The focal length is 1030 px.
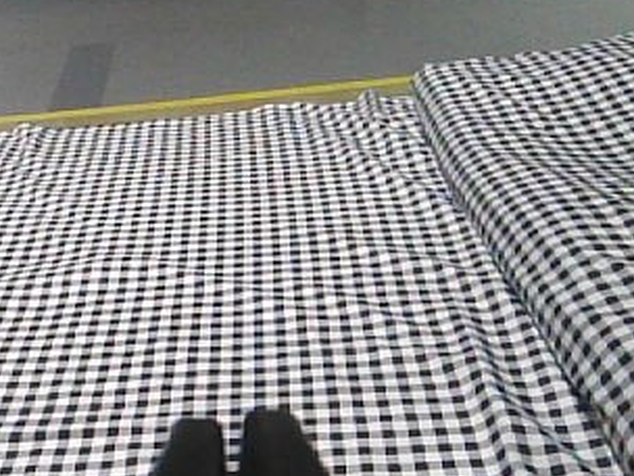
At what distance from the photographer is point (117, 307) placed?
3.420ft

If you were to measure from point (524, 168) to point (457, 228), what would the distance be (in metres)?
0.095

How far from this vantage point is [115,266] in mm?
1125

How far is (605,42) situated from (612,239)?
56.4cm

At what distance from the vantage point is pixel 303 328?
0.983 metres

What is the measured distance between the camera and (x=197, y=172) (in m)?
1.345

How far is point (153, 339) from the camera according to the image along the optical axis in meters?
0.984

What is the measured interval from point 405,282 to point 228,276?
187mm

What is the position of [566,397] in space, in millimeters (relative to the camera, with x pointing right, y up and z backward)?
(198, -128, -853)

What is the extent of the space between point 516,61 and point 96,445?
83.5 cm

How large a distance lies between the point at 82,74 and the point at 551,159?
257.1 centimetres

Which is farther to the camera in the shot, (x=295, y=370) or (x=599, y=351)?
(x=295, y=370)

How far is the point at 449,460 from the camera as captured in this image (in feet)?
2.627

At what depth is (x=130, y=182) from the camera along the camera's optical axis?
52.53 inches

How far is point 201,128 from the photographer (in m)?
1.492

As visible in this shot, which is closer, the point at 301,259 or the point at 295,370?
the point at 295,370

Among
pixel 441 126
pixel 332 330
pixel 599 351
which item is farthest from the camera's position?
pixel 441 126

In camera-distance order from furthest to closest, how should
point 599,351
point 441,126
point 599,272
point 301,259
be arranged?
point 441,126 → point 301,259 → point 599,272 → point 599,351

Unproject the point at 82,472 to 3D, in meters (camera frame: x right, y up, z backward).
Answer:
(-0.186, -0.187, -0.811)

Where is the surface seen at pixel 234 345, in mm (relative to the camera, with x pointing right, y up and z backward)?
(-77, -101, -964)

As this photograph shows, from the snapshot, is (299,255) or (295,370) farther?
(299,255)

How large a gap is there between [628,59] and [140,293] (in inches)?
27.46

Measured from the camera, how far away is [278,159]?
4.452 feet
